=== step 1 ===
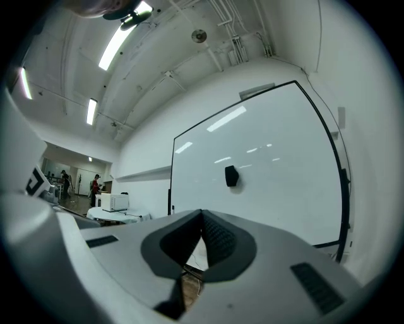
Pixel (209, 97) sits four feet from the camera.
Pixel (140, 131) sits eight feet from the camera.
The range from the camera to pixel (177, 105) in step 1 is five feet.
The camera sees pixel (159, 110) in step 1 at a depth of seven feet.
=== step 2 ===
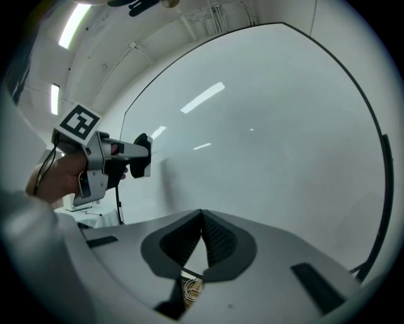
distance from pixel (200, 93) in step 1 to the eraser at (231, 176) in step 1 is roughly five feet
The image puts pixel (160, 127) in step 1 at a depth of six feet.
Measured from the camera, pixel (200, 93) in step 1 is five feet away.
